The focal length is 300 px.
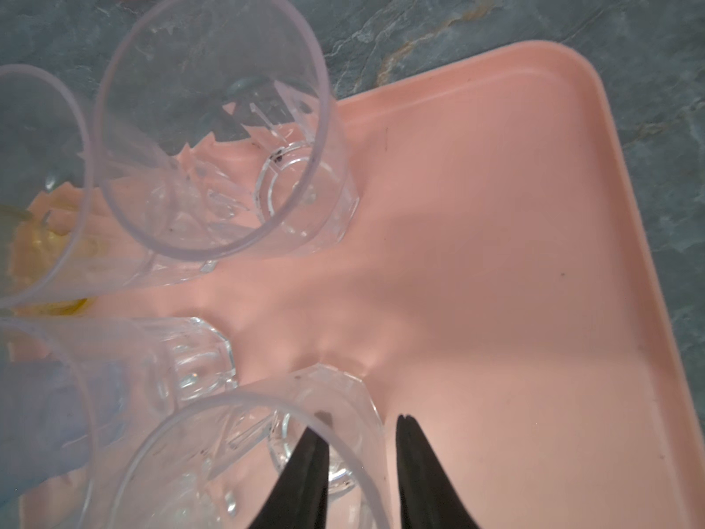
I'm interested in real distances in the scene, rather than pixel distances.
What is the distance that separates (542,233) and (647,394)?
0.279 ft

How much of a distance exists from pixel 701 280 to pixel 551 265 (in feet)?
0.220

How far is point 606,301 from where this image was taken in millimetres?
143

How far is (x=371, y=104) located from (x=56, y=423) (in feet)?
0.790

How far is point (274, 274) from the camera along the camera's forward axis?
182mm

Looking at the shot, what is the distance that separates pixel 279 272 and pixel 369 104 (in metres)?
0.106

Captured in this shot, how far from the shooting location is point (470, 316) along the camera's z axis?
0.156 metres

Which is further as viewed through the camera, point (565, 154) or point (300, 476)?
point (565, 154)

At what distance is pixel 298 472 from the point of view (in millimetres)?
70

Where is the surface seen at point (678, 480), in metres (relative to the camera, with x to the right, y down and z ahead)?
(0.149, 0.092, 0.132)

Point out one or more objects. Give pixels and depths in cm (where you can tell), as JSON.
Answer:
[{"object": "salmon tray", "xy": [519, 229], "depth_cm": 15.3}, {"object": "clear faceted tumbler", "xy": [231, 440]}]

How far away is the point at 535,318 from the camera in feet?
0.490

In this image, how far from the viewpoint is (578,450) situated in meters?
0.142

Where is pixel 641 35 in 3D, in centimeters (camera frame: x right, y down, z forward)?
(15.0, -11.1, 14.9)

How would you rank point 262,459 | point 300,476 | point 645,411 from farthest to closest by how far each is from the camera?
point 262,459, point 645,411, point 300,476

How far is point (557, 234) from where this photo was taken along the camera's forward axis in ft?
0.489

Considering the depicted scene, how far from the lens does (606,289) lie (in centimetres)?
14.3

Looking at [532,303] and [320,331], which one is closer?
[532,303]
